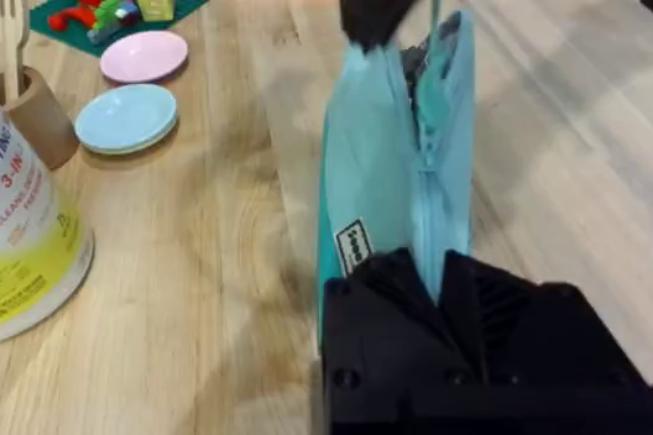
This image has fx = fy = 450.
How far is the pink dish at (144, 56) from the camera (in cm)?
41.4
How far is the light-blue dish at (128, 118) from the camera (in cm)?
33.4
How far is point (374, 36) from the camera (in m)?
0.162
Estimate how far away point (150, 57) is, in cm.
41.8
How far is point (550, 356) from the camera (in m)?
0.125
